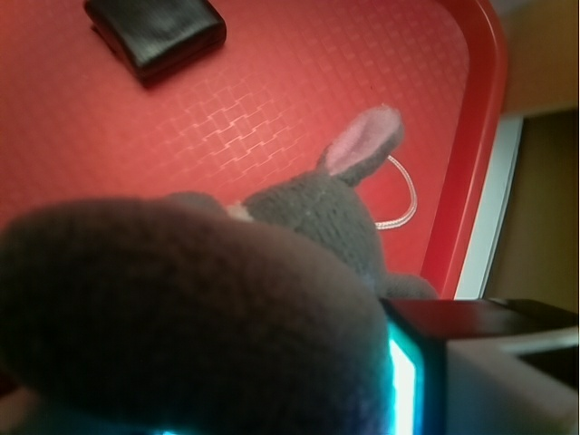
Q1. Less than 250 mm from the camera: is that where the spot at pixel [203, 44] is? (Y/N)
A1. Y

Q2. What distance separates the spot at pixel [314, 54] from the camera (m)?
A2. 0.160 m.

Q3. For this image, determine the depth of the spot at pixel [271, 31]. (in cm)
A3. 15.4 cm or so.

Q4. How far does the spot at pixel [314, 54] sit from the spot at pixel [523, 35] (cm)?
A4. Best guess: 12.9 cm.

